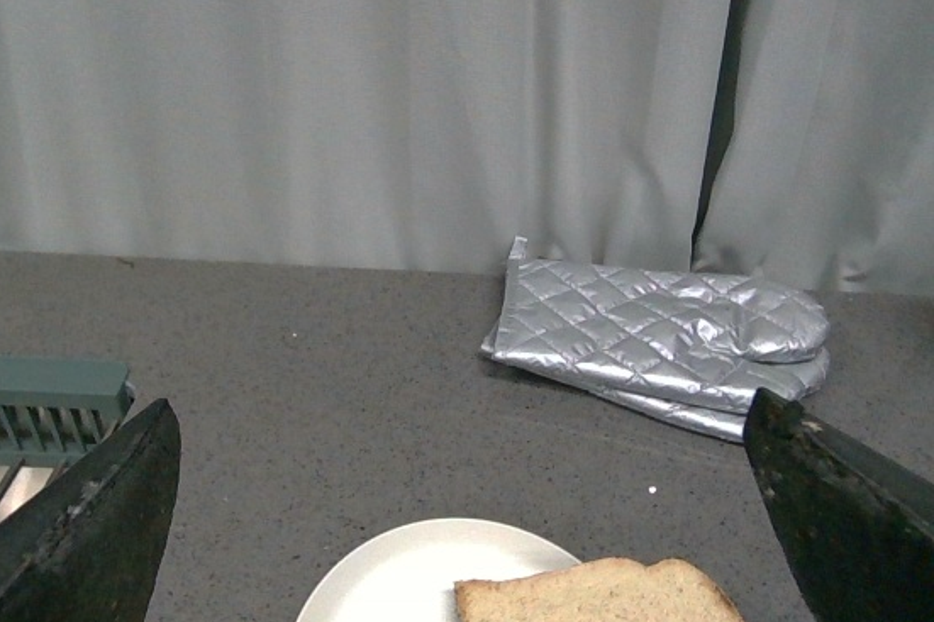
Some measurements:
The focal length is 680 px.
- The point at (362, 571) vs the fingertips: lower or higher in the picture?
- Lower
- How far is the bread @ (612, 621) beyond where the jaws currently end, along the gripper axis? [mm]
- 132 mm
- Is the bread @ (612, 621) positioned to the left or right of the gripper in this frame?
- Right
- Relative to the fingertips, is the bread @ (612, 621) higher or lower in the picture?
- Lower
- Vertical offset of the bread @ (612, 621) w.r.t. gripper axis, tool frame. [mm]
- 243 mm down
